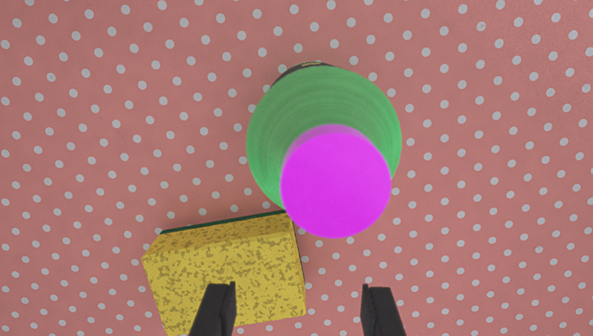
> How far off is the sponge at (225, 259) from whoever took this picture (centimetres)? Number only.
24
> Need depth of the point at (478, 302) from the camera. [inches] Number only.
12
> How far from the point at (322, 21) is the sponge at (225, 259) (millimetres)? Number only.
158
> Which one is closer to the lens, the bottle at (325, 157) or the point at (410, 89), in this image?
bottle at (325, 157)
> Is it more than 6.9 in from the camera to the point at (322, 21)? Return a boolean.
True
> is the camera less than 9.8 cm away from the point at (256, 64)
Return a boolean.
False
